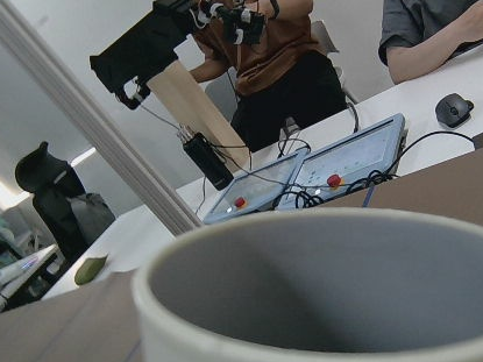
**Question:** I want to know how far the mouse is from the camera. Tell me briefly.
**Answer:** Depth: 42.8 inches.

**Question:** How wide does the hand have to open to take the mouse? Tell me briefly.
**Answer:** Approximately 2.5 inches.

